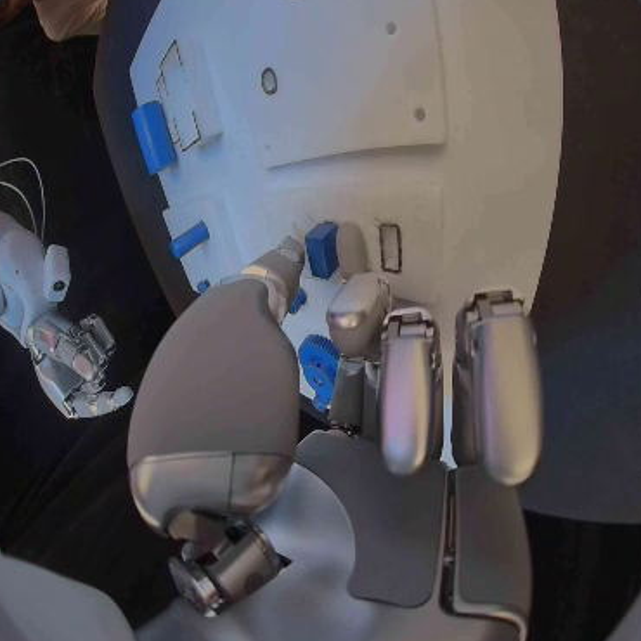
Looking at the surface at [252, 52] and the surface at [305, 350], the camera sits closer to the surface at [252, 52].
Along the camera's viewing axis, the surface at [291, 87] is 10.0 centimeters out.
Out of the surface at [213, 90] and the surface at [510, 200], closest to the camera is the surface at [510, 200].
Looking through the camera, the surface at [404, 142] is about 8.8 centimeters away.
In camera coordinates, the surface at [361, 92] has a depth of 8.5 centimeters.
